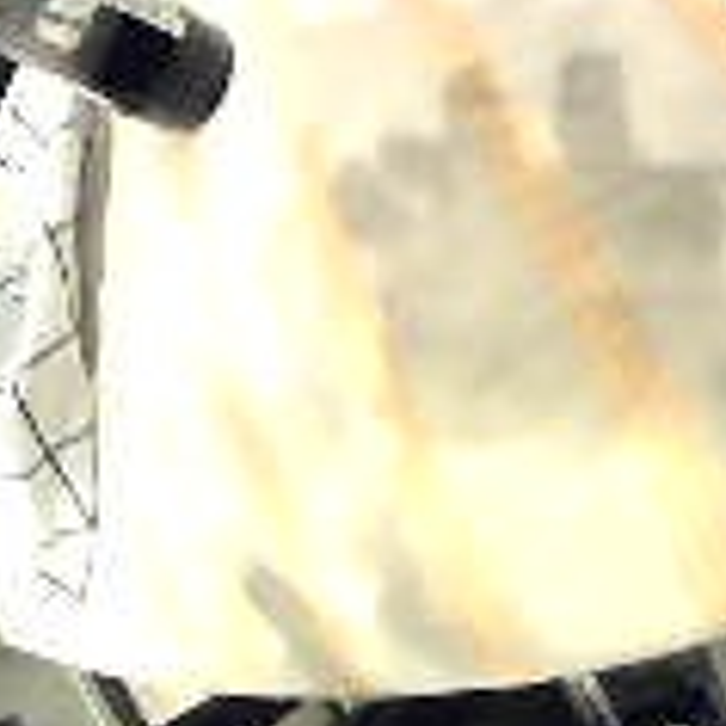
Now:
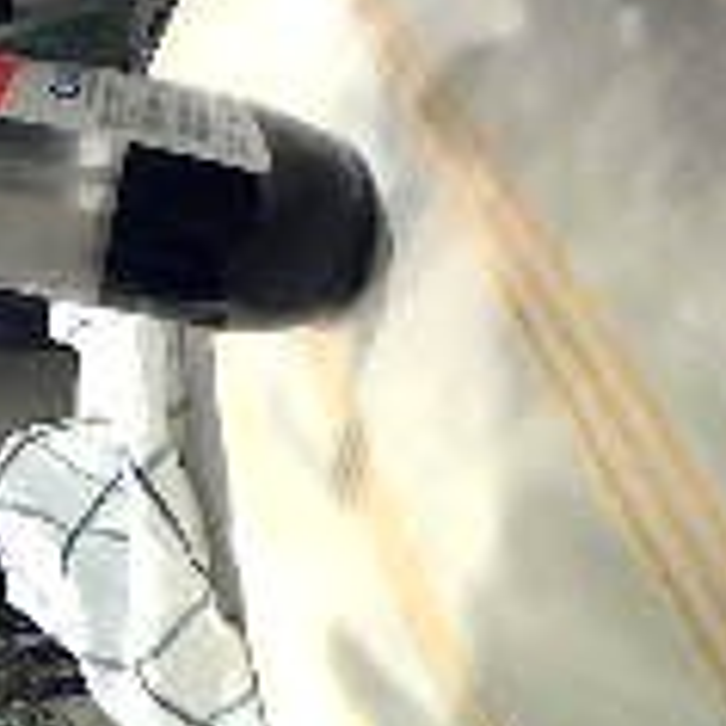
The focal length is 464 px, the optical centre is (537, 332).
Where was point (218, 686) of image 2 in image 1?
[66, 417]
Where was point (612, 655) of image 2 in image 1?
[274, 263]
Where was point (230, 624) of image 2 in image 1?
[85, 362]
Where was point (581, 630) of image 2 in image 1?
[265, 254]
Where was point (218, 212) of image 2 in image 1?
[150, 58]
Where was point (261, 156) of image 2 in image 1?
[173, 38]
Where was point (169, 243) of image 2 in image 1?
[126, 67]
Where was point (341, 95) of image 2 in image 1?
[221, 14]
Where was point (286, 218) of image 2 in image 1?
[178, 67]
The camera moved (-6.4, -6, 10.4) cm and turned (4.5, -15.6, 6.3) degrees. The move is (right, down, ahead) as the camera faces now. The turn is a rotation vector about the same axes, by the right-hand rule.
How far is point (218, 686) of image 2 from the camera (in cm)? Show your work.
Same point in image 1: (66, 417)
Lens distortion: too large to triangulate
Estimated depth ≈ 14.0 cm
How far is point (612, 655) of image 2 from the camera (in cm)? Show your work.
Same point in image 1: (274, 263)
Lens distortion: too large to triangulate
Estimated depth ≈ 7.0 cm
